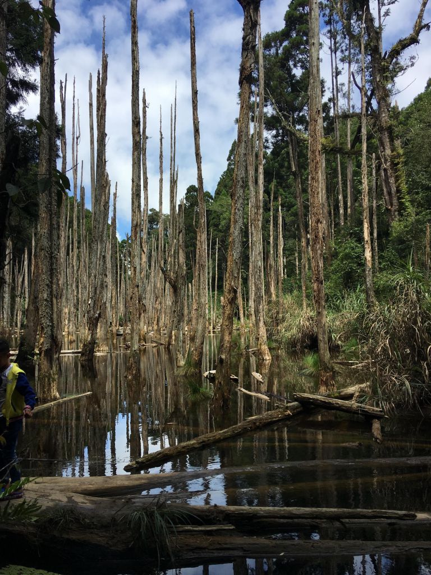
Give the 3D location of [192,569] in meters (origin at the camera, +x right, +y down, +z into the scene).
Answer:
(-0.15, 1.90, 3.01)

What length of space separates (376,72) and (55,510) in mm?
22543

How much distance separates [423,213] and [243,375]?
9.79 metres

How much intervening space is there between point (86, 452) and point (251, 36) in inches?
302

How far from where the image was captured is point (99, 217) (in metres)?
15.2

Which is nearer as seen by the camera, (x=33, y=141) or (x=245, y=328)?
(x=33, y=141)

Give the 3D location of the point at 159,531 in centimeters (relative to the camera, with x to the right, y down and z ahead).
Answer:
(-39, 169, 310)

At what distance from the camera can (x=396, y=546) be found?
10.3 ft

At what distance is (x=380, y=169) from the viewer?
72.7ft

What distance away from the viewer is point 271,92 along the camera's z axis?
92.9ft

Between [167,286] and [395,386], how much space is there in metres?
20.2

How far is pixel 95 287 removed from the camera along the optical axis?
1562 cm

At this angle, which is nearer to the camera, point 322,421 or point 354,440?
point 354,440

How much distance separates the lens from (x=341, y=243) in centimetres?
2183

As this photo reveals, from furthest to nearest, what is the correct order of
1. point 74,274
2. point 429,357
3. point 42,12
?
point 74,274
point 429,357
point 42,12

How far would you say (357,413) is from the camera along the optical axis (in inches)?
263

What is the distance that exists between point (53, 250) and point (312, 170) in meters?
5.56

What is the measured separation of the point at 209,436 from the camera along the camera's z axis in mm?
5688

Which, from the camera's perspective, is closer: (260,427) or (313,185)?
(260,427)

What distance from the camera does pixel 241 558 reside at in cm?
309

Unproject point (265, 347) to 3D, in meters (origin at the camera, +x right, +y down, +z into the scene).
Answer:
(1.71, 2.05, 15.22)

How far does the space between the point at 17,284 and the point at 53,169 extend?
77.7ft

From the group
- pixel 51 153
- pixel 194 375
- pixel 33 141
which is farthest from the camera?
pixel 33 141
